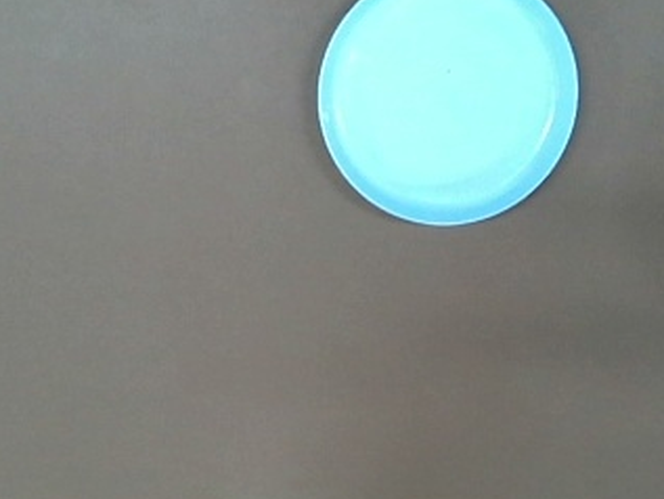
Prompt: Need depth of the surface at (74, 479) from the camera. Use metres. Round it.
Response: 0.68

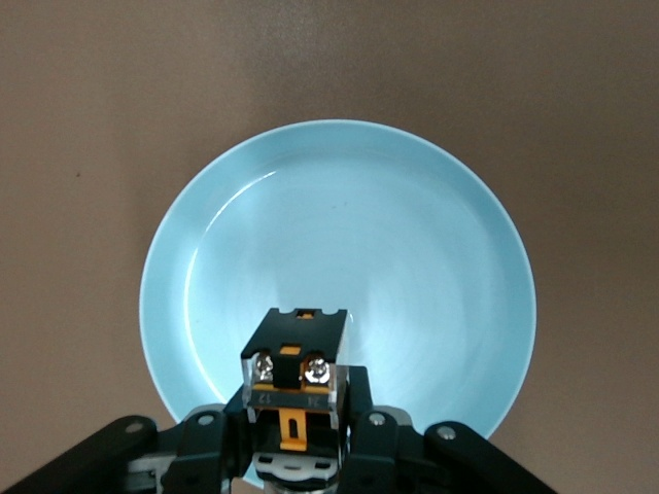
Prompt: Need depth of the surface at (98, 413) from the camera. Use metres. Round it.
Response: 0.22

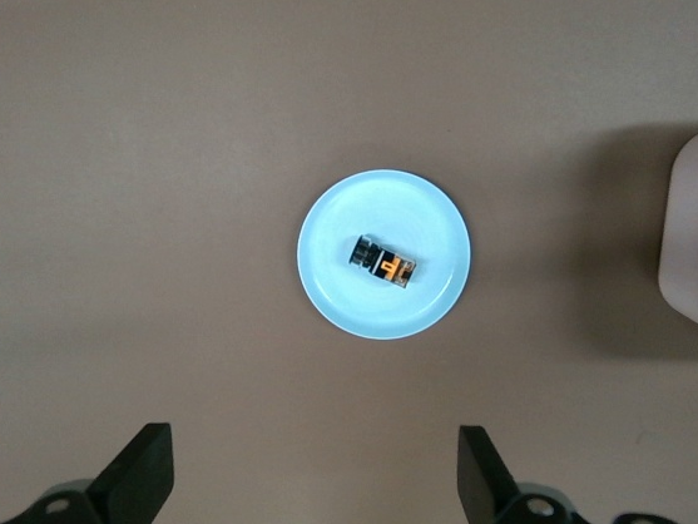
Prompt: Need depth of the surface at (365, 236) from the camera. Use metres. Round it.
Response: 0.53

